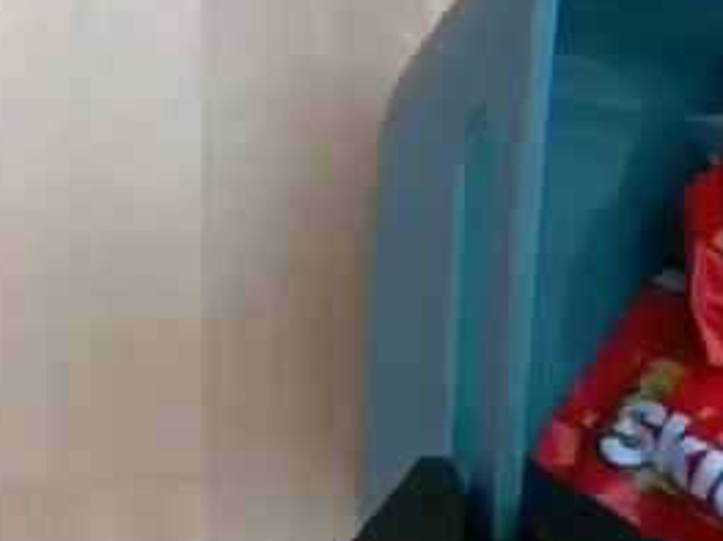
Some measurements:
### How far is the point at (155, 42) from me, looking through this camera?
That's 18.4 cm.

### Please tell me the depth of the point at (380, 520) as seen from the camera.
The camera is 8.3 cm from the point at (380, 520).

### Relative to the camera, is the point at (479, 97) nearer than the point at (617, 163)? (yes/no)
Yes.

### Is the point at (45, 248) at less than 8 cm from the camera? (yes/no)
No.

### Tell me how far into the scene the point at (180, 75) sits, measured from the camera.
It's about 18.5 cm away.

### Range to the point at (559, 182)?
18.8 cm, roughly.

